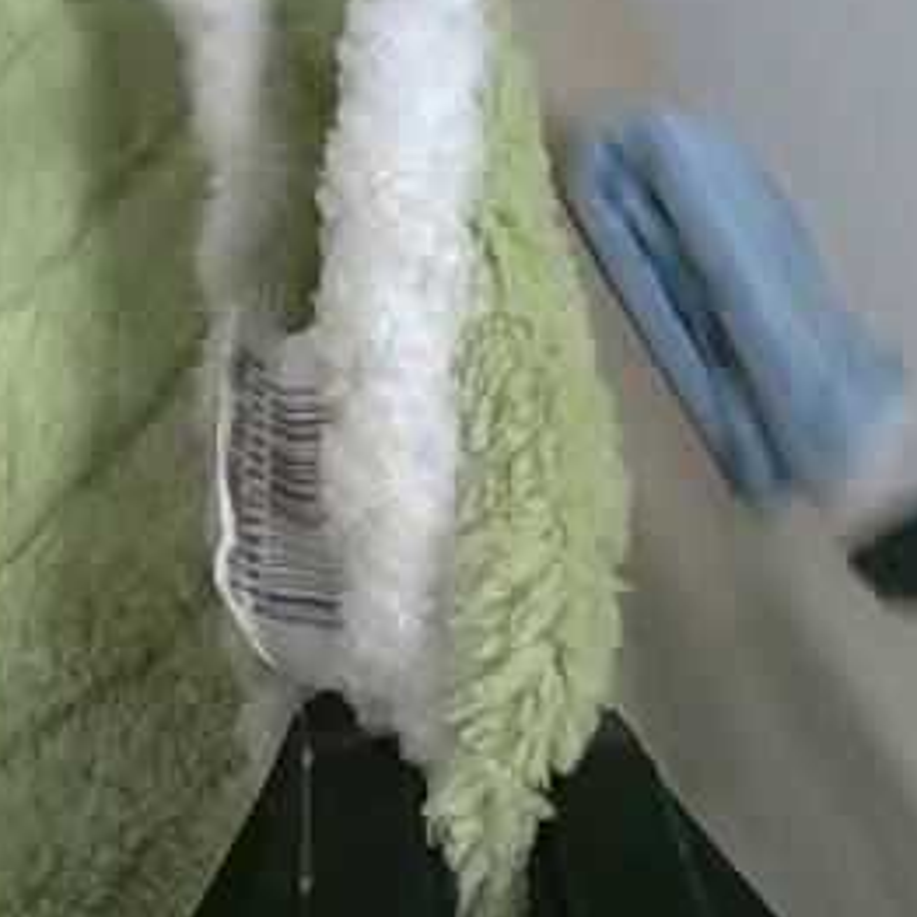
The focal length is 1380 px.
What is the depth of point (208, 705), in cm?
10.3
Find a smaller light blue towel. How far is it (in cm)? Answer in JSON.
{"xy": [789, 390], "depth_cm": 48.6}
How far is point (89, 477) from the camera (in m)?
0.111
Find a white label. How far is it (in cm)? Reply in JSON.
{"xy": [274, 558], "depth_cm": 8.9}
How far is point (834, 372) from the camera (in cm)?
49.2
